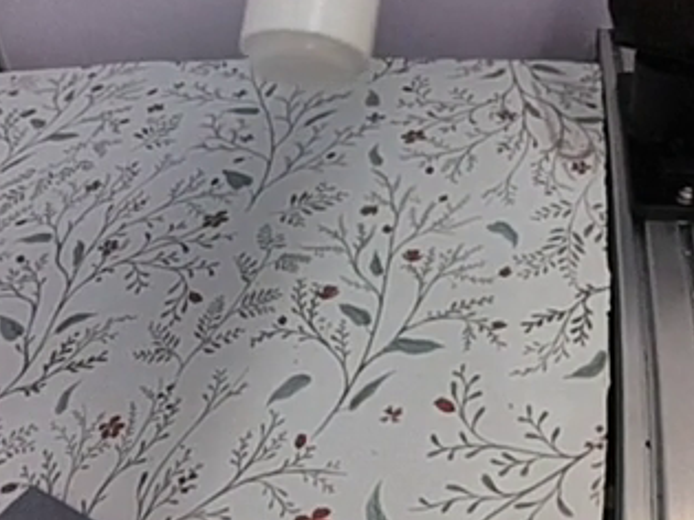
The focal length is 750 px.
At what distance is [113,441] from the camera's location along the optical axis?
0.359m

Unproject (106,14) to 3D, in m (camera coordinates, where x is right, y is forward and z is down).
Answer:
(-0.276, 0.795, -0.276)

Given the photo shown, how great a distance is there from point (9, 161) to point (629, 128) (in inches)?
20.24

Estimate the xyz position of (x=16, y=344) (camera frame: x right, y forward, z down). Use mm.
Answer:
(-200, 425, 53)

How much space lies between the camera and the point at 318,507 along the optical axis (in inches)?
12.46

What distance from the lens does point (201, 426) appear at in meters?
0.361

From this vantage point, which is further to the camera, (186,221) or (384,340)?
(186,221)

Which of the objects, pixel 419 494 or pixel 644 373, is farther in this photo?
pixel 644 373

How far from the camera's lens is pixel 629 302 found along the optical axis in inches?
15.30

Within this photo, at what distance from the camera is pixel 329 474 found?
0.330 metres

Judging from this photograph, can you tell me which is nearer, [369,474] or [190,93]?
[369,474]

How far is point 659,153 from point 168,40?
1.800 ft

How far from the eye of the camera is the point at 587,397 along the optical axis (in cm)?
34.3

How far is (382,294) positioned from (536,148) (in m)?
0.181

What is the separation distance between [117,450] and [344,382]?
0.390 ft

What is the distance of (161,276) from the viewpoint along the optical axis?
46.2cm

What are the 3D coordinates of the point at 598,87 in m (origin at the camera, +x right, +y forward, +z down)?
(0.208, 0.589, -0.143)

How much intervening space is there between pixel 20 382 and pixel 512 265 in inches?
11.43

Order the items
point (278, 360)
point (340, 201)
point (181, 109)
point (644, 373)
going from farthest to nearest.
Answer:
1. point (181, 109)
2. point (340, 201)
3. point (278, 360)
4. point (644, 373)

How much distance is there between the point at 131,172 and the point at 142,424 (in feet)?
0.855

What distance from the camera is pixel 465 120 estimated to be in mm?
567

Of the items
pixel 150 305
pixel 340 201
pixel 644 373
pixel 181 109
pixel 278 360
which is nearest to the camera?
pixel 644 373

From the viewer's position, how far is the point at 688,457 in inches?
12.04
